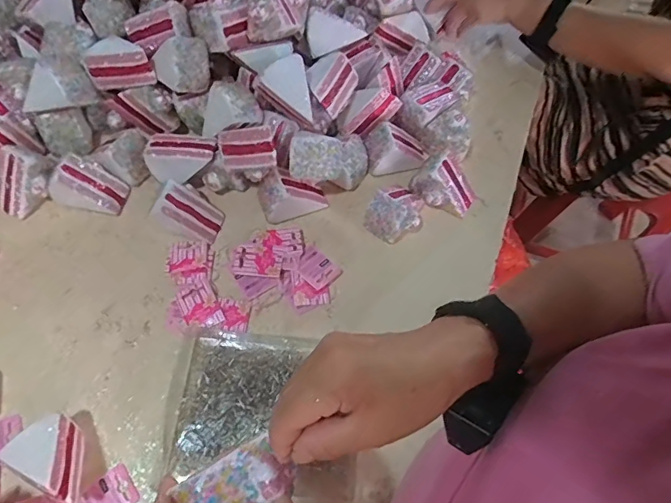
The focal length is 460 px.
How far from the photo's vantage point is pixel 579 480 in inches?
10.12

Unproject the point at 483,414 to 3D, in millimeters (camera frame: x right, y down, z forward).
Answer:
(100, 110, 315)

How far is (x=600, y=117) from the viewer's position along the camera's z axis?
1.224 m

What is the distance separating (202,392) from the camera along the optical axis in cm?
55.1

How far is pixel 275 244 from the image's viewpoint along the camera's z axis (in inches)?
24.82

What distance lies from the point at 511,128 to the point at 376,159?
31.8 centimetres

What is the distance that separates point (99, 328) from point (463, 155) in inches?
22.68

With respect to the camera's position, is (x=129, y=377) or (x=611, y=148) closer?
(x=129, y=377)

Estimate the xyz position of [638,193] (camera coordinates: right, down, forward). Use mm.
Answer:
(802, -153, 1226)

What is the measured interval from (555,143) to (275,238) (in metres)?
0.845

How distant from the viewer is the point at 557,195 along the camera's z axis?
4.233 feet

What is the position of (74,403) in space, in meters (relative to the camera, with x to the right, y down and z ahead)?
(-0.308, 0.179, 0.547)

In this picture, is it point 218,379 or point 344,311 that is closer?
point 218,379

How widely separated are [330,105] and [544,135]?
2.322 ft

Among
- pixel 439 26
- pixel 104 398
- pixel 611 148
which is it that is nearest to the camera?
pixel 104 398

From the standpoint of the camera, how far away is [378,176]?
714 millimetres

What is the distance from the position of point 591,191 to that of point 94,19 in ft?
3.898

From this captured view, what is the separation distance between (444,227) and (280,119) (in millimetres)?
296

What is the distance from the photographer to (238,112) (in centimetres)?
62.0

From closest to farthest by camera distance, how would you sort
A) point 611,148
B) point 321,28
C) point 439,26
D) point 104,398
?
point 104,398 < point 321,28 < point 439,26 < point 611,148

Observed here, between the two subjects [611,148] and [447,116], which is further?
[611,148]

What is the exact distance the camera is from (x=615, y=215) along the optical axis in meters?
2.038

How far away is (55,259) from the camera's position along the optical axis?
63.0cm
